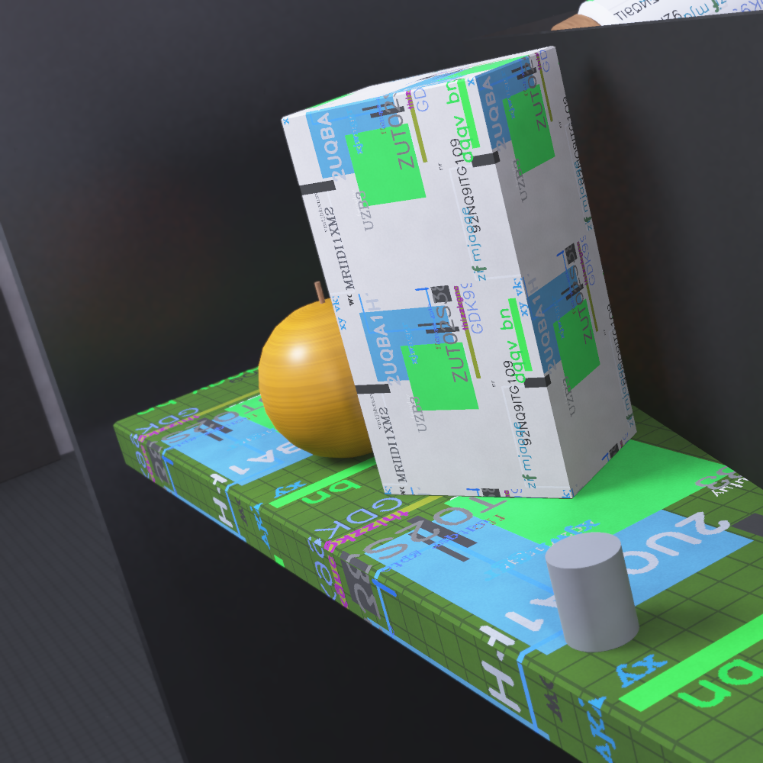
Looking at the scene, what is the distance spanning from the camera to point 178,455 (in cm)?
68.1

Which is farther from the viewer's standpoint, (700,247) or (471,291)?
(471,291)

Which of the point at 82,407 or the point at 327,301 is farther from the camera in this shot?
the point at 82,407

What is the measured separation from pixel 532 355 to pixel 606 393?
0.057 metres

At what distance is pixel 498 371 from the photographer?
0.490 metres

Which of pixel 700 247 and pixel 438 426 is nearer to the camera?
pixel 700 247

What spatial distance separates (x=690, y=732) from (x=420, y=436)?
0.214 metres

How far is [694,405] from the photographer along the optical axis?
19.69 inches

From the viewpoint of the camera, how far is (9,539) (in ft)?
10.213

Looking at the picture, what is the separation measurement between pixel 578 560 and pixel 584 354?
0.471ft

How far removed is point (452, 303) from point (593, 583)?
15.0cm

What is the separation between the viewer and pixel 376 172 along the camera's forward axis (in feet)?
1.593

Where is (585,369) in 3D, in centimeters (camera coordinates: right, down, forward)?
(8.2, -0.5, 50.6)

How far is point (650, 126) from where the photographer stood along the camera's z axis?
1.505 ft

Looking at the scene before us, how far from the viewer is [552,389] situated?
48.3 centimetres

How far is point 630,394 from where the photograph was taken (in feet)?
1.885

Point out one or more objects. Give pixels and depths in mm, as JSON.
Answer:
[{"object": "box", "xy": [467, 279], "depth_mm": 481}]

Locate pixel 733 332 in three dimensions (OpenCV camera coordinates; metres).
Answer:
(0.124, -0.017, 0.442)
